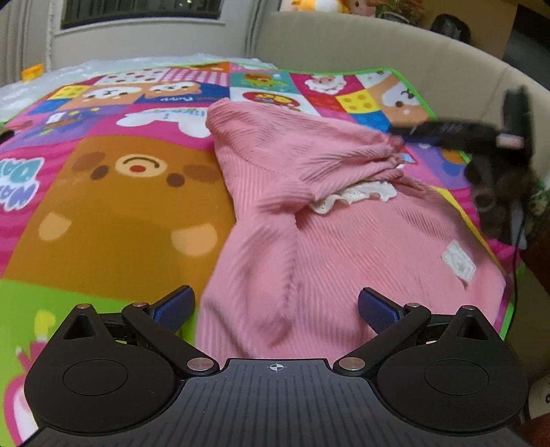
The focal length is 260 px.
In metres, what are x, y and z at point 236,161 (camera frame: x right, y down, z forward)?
(-0.035, -0.059, 0.225)

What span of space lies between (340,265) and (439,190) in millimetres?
322

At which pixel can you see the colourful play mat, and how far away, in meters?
[113,192], 0.181 meters

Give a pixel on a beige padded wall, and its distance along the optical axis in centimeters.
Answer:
[377, 44], 58.6 centimeters

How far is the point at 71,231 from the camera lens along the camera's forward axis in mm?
146

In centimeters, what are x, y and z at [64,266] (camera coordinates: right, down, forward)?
(-14.2, 2.7, 12.9)

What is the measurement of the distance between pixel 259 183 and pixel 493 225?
0.257 m

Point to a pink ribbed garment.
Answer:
(309, 220)

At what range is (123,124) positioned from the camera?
0.890 feet

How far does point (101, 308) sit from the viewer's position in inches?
4.85

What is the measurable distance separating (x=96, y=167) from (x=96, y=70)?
0.807m

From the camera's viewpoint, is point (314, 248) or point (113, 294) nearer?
point (113, 294)

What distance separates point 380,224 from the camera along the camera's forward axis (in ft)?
0.733

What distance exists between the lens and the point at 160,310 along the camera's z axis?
97 mm

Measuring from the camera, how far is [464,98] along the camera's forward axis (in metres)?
0.415

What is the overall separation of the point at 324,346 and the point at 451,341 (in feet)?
0.300

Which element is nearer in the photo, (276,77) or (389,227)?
(389,227)

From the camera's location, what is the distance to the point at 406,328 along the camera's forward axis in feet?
0.249

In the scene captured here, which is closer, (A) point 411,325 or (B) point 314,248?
(A) point 411,325

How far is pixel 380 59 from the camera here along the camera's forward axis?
0.594 metres
